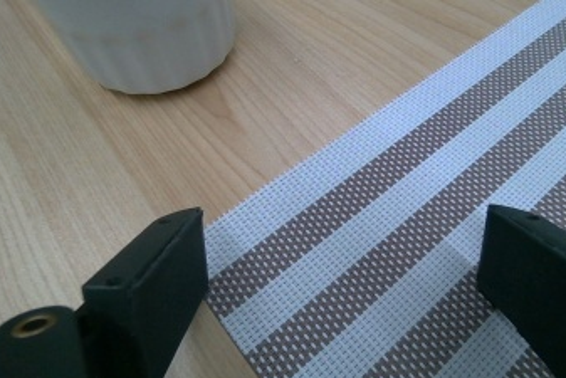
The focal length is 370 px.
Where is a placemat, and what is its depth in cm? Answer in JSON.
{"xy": [528, 130], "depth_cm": 13.3}
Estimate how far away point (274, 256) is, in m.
0.109
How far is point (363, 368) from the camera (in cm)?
9.3
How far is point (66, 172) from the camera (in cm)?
12.4
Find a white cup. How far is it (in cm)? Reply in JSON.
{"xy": [146, 46], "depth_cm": 11.8}
